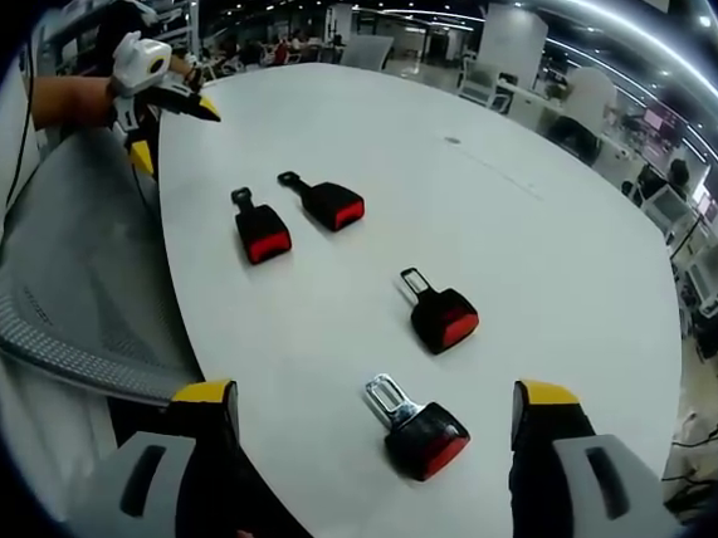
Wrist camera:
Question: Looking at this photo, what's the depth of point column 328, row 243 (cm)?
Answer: Approx. 32.1 cm.

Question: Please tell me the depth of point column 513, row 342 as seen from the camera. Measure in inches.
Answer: Approx. 9.7 in.

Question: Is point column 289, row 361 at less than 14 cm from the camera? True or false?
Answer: False.

